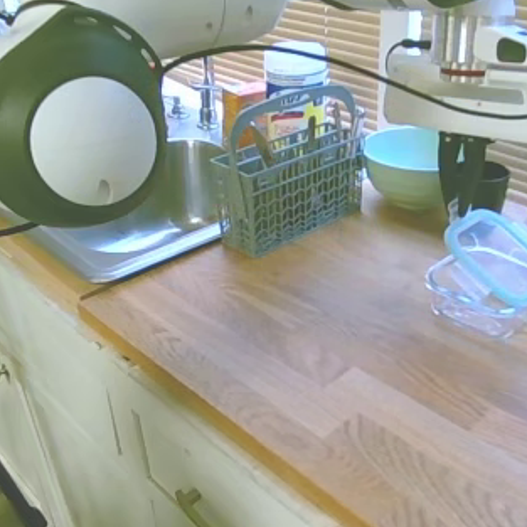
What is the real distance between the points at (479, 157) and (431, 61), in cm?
11.8
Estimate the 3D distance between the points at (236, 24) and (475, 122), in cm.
34.3
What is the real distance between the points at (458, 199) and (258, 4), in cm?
38.4
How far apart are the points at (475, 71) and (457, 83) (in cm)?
3.0
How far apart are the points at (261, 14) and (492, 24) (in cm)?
29.8
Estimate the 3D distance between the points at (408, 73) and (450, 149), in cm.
9.8
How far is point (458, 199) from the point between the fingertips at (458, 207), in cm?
1.8
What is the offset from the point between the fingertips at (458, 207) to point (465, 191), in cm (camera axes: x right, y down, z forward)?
0.3, -1.8, -2.4
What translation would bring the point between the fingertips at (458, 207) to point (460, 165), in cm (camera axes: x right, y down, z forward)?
-0.3, -4.6, -3.1
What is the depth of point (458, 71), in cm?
69.2
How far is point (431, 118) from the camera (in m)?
0.74
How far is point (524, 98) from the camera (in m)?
0.67
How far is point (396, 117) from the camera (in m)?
0.77
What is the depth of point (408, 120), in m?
0.76
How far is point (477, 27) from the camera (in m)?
0.66
